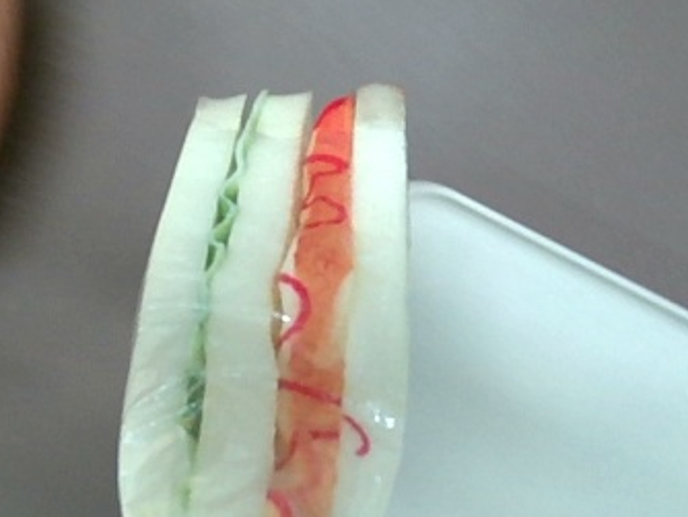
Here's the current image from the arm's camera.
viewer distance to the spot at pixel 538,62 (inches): 13.3
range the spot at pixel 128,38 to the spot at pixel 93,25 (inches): 0.6
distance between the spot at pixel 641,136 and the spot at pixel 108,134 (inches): 8.8
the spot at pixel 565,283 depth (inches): 13.7
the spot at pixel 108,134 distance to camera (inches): 13.5
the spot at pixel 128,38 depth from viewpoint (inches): 13.3
